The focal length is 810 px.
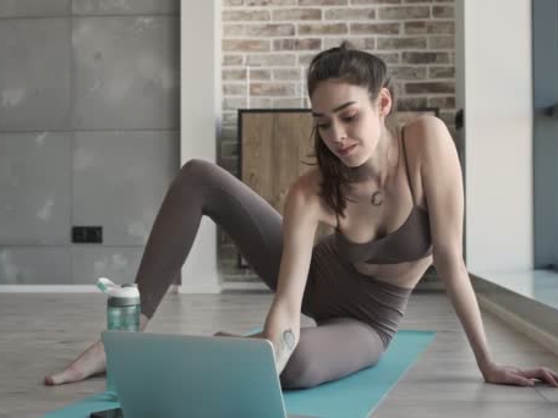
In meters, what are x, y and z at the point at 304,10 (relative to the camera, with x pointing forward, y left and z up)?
(5.16, -0.16, 1.26)

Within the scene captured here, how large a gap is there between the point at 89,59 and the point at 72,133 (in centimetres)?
49

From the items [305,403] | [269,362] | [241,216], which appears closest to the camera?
[269,362]

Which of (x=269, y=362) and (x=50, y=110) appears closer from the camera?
(x=269, y=362)

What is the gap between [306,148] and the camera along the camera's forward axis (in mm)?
4832

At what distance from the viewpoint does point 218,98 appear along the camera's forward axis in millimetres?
5133

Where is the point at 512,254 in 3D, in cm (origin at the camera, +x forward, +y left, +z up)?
(453, -130, -26)

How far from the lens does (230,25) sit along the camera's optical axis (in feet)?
17.1

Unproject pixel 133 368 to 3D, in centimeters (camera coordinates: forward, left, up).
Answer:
(154, 27, -30)

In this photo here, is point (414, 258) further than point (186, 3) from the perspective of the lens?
No

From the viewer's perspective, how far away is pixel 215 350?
143 centimetres

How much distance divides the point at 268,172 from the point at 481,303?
1.50 meters

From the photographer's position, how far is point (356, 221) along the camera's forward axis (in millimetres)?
1999

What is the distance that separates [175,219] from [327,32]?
3.24m

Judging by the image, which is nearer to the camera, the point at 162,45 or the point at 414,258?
the point at 414,258

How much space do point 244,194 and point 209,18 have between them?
10.0 ft

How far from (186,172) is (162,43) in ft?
10.3

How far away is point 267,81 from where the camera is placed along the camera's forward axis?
5.17 metres

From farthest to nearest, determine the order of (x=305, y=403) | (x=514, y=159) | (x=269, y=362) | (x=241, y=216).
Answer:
1. (x=514, y=159)
2. (x=241, y=216)
3. (x=305, y=403)
4. (x=269, y=362)

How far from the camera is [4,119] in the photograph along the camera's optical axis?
5.24 m

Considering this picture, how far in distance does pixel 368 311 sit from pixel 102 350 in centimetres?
73

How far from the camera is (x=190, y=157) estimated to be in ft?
16.5

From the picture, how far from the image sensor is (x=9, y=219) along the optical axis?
5225 mm
